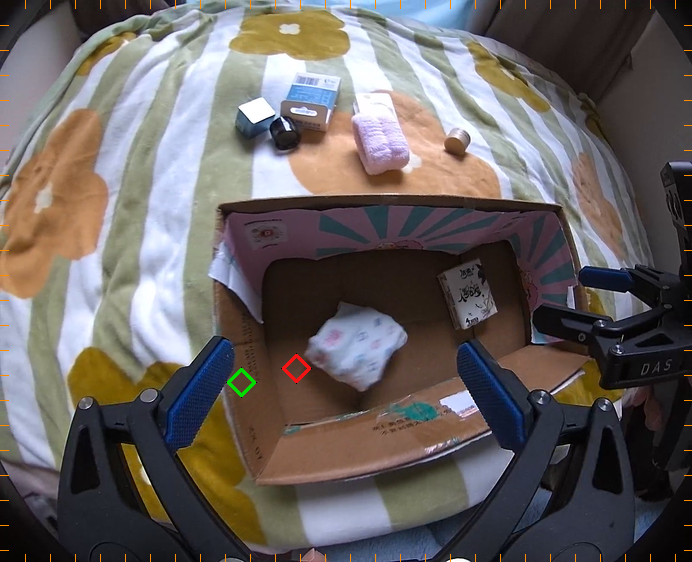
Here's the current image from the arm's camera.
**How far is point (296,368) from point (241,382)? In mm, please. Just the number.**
86

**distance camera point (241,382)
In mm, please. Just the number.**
153

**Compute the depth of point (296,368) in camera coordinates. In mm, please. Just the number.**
234

